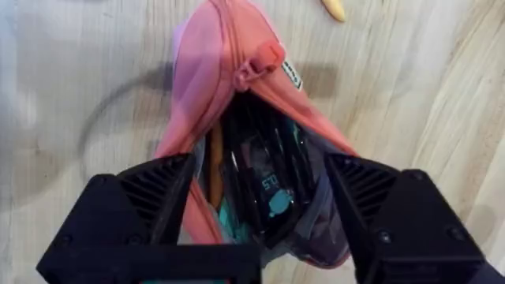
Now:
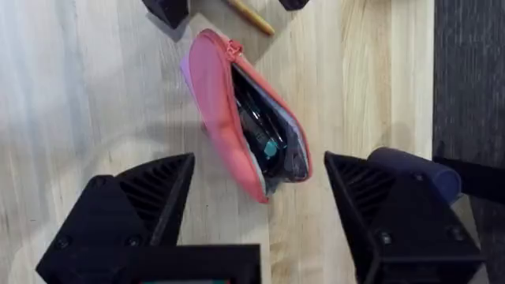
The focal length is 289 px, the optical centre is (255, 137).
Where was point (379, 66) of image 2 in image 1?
[491, 117]
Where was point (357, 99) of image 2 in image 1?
[437, 158]
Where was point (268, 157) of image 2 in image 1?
[272, 214]
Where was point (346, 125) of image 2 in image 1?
hidden
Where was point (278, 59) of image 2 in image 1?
[337, 65]
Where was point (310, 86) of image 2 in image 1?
[372, 120]
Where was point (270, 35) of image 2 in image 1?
[339, 21]
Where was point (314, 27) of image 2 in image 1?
[412, 28]
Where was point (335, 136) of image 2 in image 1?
hidden
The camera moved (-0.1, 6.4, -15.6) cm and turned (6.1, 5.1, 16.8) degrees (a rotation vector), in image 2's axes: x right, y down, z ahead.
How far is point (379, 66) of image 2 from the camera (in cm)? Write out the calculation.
Same point in image 1: (491, 117)
Lens distortion: small
With the camera's turn undone = (491, 117) rotated by (-6.1, -5.1, -16.8) degrees = (439, 89)
Disparity in x = 439 - 379 = 60 px
Pixels from centre = 439 - 255 = 184 px
Depth = (focal length * move right - pixels from centre * move ahead) / disparity = (289 * (-0.1) - 184 * (-15.6)) / 60 = (-28.9 - (-2870.4)) / 60 = 2841.5 / 60 = 47.4 cm
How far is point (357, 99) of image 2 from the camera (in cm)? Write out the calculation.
Same point in image 1: (437, 158)
Lens distortion: small
With the camera's turn undone = (437, 158) rotated by (-6.1, -5.1, -16.8) degrees = (407, 139)
Disparity in x = 407 - 357 = 50 px
Pixels from centre = 407 - 255 = 152 px
Depth = (focal length * move right - pixels from centre * move ahead) / disparity = (289 * (-0.1) - 152 * (-15.6)) / 50 = (-28.9 - (-2371.2)) / 50 = 2342.3 / 50 = 46.8 cm
